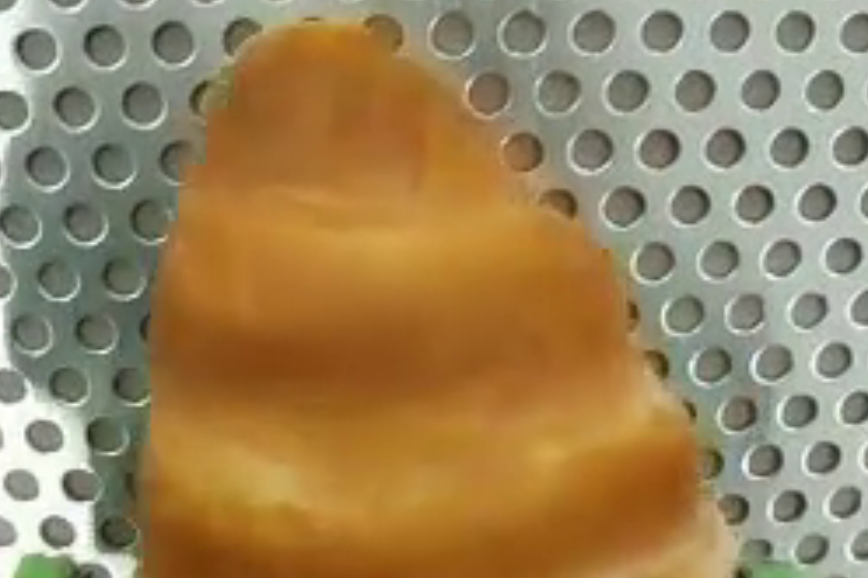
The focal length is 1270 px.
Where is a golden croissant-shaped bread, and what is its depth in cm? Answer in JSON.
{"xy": [439, 572], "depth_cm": 11.5}
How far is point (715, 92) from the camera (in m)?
0.145
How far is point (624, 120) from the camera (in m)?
0.145
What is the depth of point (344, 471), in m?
0.115
